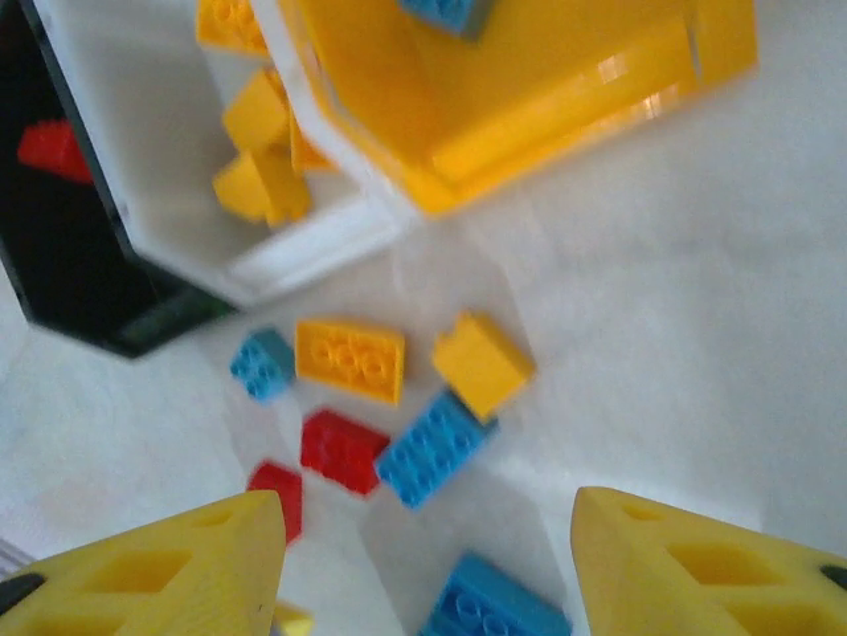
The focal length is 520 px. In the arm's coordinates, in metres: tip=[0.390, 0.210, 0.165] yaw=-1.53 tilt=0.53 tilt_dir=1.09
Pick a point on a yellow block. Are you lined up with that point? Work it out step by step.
Yellow block: pixel (482, 363)
Going straight down, the gripper lands at: (584, 335)
Gap right in the image ≈ -0.042 m
Gap up in the image ≈ -0.014 m
Image right, in the arm's axes = (cos(yaw), sin(yaw)) = (cos(-1.53), sin(-1.53)) = (0.041, -0.999)
Image up, in the arm's axes = (-sin(yaw), cos(yaw)) = (0.999, 0.041)
Move = gap right × image right + gap up × image up = -0.042 × (0.041, -0.999) + (-0.014) × (0.999, 0.041) = (-0.016, 0.041) m
Target = tip + move = (0.390, 0.210) + (-0.016, 0.041) = (0.374, 0.251) m
Distance to move = √((-0.016)² + 0.041²) = 0.044 m
Lined up (within 0.02 m)? 0.044 ≥ 0.02, so no
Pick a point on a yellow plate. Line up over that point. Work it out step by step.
Yellow plate: pixel (350, 359)
Going straight down, the gripper lands at: (584, 335)
Gap right in the image ≈ -0.114 m
Gap up in the image ≈ -0.021 m
Image right, in the arm's axes = (cos(yaw), sin(yaw)) = (cos(-1.53), sin(-1.53)) = (0.041, -0.999)
Image up, in the arm's axes = (-sin(yaw), cos(yaw)) = (0.999, 0.041)
Move = gap right × image right + gap up × image up = -0.114 × (0.041, -0.999) + (-0.021) × (0.999, 0.041) = (-0.026, 0.113) m
Target = tip + move = (0.390, 0.210) + (-0.026, 0.113) = (0.364, 0.323) m
Distance to move = √((-0.026)² + 0.113²) = 0.116 m
Lined up before moving (within 0.02 m)? 0.116 ≥ 0.02, so no
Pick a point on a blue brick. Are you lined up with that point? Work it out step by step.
Blue brick: pixel (434, 448)
Going straight down, the gripper lands at: (584, 335)
Gap right in the image ≈ -0.064 m
Gap up in the image ≈ -0.059 m
Image right, in the arm's axes = (cos(yaw), sin(yaw)) = (cos(-1.53), sin(-1.53)) = (0.041, -0.999)
Image up, in the arm's axes = (-sin(yaw), cos(yaw)) = (0.999, 0.041)
Move = gap right × image right + gap up × image up = -0.064 × (0.041, -0.999) + (-0.059) × (0.999, 0.041) = (-0.062, 0.062) m
Target = tip + move = (0.390, 0.210) + (-0.062, 0.062) = (0.328, 0.272) m
Distance to move = √((-0.062)² + 0.062²) = 0.088 m
Lined up (within 0.02 m)? 0.088 ≥ 0.02, so no
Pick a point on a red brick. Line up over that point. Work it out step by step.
Red brick: pixel (343, 448)
Going straight down, the gripper lands at: (584, 335)
Gap right in the image ≈ -0.121 m
Gap up in the image ≈ -0.072 m
Image right, in the arm's axes = (cos(yaw), sin(yaw)) = (cos(-1.53), sin(-1.53)) = (0.041, -0.999)
Image up, in the arm's axes = (-sin(yaw), cos(yaw)) = (0.999, 0.041)
Move = gap right × image right + gap up × image up = -0.121 × (0.041, -0.999) + (-0.072) × (0.999, 0.041) = (-0.077, 0.118) m
Target = tip + move = (0.390, 0.210) + (-0.077, 0.118) = (0.313, 0.328) m
Distance to move = √((-0.077)² + 0.118²) = 0.141 m
Lined up before moving (within 0.02 m)? 0.141 ≥ 0.02, so no
